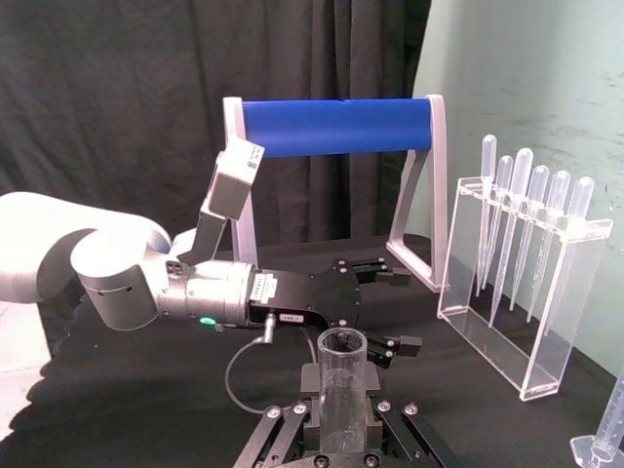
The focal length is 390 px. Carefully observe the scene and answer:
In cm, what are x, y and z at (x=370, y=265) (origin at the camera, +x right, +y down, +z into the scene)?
(5.4, 2.5, 37.8)

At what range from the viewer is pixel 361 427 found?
145 mm

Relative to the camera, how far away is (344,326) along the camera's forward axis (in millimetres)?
318

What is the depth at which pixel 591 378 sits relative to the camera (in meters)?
0.412

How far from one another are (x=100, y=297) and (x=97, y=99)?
3.050 ft

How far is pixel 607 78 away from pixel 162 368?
831mm

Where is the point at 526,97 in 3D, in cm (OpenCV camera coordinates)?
(46.3, -31.6, 83.9)

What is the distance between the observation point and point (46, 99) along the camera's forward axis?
1013mm

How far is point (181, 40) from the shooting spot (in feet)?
3.277

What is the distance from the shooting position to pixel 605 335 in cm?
70.3

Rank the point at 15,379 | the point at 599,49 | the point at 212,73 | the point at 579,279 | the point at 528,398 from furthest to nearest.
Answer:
the point at 15,379, the point at 212,73, the point at 599,49, the point at 528,398, the point at 579,279

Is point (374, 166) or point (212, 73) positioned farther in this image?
point (212, 73)

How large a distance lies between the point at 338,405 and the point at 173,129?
109.0 centimetres

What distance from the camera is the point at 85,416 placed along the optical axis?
14.51 inches

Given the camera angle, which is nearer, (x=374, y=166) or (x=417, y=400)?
(x=417, y=400)

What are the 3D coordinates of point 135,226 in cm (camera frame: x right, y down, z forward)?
(-16.7, -1.2, 35.3)

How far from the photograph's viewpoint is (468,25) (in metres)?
1.006

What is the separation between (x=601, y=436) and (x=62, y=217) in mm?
502

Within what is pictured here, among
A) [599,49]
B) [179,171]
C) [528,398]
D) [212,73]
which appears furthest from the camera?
[179,171]

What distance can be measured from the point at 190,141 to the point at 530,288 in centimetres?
96.2

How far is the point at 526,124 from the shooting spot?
33.31 inches

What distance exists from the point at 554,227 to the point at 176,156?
3.328 ft

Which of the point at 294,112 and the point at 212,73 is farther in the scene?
the point at 212,73
